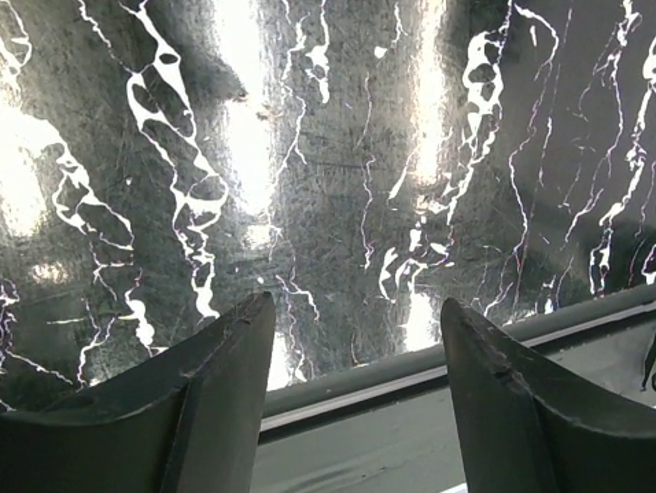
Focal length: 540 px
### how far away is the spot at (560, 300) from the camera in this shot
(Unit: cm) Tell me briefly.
Looks like 39.1 cm.

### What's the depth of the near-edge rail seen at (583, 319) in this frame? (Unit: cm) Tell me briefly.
41.6 cm, roughly.

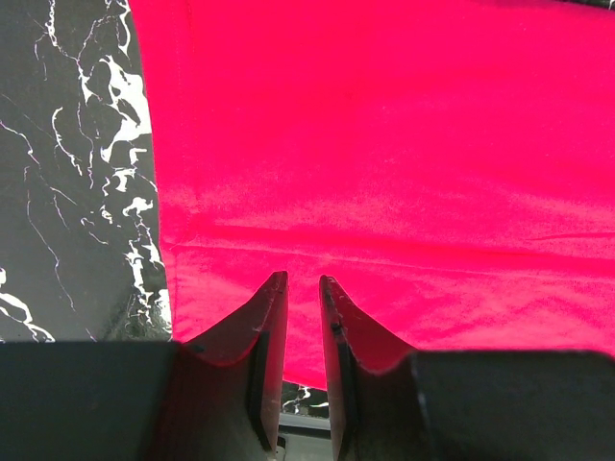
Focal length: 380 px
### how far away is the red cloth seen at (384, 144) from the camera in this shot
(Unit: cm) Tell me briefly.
Looks like 18.6 cm.

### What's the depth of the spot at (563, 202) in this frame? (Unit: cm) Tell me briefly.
19.5 cm, roughly.

